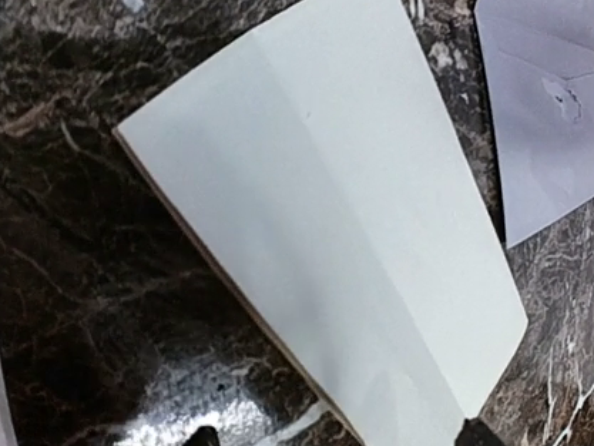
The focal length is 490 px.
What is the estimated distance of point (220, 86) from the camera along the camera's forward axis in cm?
12.0

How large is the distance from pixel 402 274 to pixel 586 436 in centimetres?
31.2

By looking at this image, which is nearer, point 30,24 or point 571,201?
point 30,24

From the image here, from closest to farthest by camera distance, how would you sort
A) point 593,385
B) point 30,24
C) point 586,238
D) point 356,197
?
1. point 30,24
2. point 356,197
3. point 586,238
4. point 593,385

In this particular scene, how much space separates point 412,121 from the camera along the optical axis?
16.9 cm

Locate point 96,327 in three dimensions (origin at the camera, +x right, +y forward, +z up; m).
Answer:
(-0.045, 0.103, -0.024)

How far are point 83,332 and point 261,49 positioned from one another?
8.6 cm

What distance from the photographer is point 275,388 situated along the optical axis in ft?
0.443

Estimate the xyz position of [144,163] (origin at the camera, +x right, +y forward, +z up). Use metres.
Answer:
(-0.035, 0.108, 0.013)

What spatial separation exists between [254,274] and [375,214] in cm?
5.0

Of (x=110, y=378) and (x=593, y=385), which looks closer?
(x=110, y=378)

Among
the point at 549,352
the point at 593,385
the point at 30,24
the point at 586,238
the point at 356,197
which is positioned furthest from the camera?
the point at 593,385

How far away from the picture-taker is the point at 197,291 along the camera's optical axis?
0.119 metres

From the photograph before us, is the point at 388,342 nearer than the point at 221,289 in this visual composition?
No

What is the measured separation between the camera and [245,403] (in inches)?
5.06

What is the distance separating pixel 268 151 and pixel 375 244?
0.165 feet

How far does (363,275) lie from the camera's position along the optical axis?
155 millimetres

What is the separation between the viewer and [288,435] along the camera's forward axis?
0.138m

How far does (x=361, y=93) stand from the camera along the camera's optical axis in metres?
0.152

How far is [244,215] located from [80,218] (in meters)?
0.043

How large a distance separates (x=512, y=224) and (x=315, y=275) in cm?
12.1

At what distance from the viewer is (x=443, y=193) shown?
0.600 feet

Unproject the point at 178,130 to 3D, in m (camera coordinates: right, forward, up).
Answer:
(-0.028, 0.113, 0.022)
